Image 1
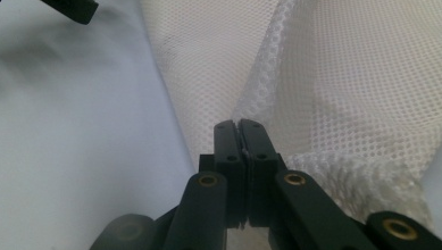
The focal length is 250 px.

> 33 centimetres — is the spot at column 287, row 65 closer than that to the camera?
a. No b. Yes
b
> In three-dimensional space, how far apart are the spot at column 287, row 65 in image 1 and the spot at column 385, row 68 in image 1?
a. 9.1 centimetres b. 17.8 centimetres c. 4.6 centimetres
a
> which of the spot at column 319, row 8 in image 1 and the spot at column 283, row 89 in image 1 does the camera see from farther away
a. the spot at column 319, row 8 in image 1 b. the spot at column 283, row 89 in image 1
a
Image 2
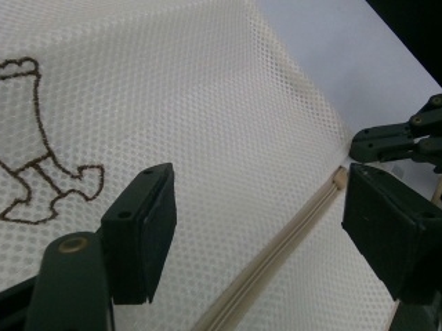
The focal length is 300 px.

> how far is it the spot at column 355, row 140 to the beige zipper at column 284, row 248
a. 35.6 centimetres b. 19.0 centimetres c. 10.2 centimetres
c
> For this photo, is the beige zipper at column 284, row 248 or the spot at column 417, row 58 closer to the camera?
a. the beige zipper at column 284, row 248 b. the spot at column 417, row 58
a
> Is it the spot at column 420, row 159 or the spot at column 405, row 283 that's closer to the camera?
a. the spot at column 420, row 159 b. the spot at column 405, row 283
b
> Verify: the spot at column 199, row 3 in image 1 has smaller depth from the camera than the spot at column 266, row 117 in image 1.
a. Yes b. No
b
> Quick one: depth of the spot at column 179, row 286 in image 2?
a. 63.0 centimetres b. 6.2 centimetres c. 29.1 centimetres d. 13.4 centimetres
d
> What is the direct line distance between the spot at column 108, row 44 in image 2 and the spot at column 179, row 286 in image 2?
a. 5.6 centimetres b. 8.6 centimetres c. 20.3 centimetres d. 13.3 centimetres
d
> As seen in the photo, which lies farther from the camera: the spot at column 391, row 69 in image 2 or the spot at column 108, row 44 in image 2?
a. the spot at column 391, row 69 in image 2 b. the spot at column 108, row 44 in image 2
a
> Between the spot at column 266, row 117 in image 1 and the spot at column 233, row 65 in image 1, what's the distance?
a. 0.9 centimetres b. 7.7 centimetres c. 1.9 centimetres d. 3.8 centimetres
b
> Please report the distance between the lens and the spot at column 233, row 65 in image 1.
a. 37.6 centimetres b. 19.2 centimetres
b
